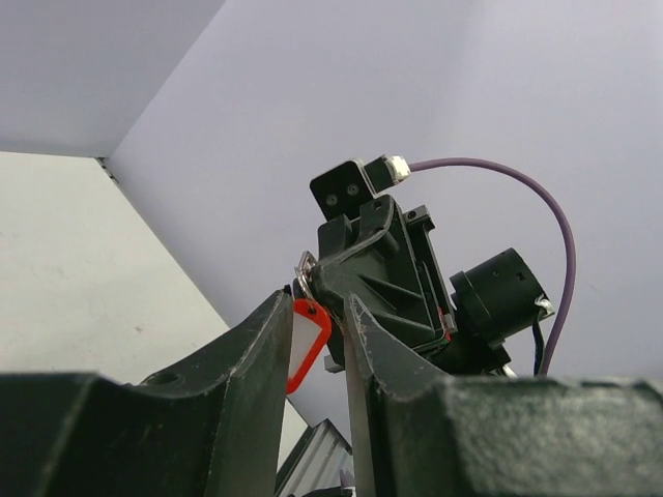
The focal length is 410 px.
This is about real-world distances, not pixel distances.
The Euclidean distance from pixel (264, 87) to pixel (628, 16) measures 58 centimeters.
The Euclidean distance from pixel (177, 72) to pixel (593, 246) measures 82 centimeters.
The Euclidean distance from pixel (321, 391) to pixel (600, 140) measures 66 centimeters.
